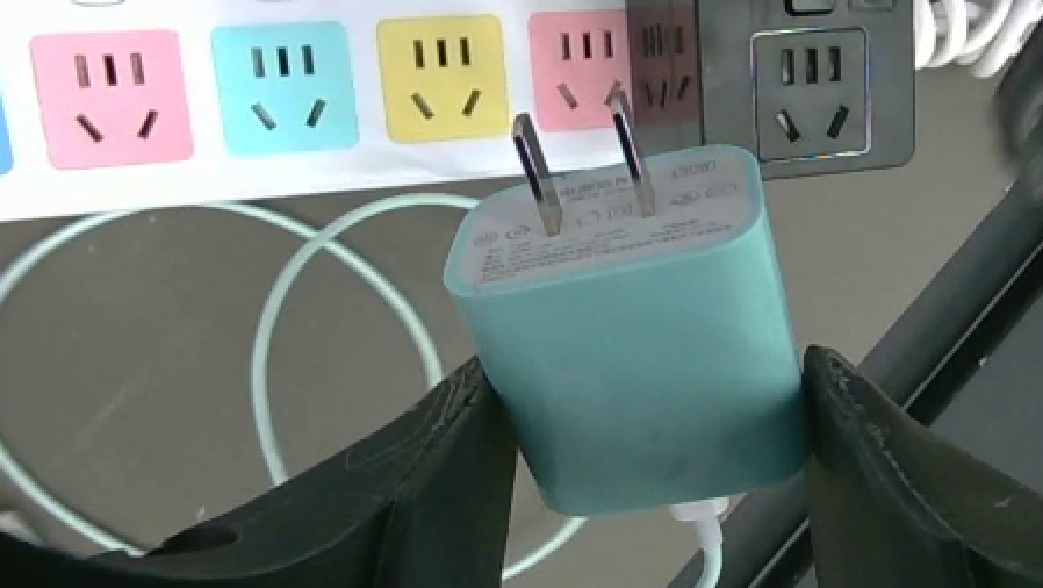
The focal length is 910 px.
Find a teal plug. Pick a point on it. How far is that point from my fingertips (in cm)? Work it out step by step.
Where the fingertips would meet: pixel (658, 372), depth ≈ 14.9 cm
Teal plug: pixel (619, 289), depth ≈ 10.8 cm
Forward = object depth - fingertip depth = 10.8 - 14.9 = -4.1 cm
Right of the fingertips ≈ -0.5 cm
Down from the fingertips ≈ -1.5 cm
Distance = √(forward² + right² + down²) = √((-4.1)² + (-0.5)² + (-1.5)²) = 4.4 cm
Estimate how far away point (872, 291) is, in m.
0.339
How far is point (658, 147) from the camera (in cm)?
24.8
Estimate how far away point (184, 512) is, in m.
0.279
